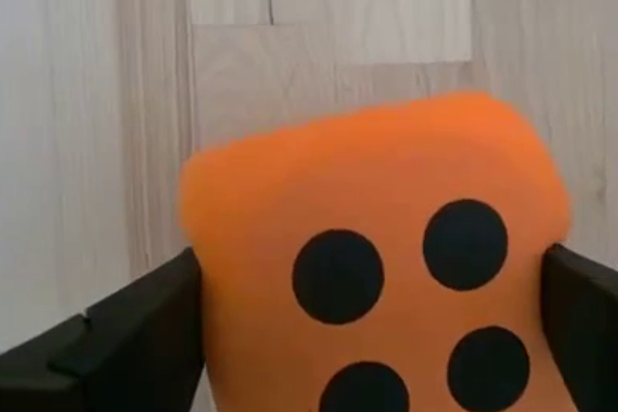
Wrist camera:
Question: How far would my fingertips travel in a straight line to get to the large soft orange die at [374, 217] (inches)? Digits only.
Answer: 0.6

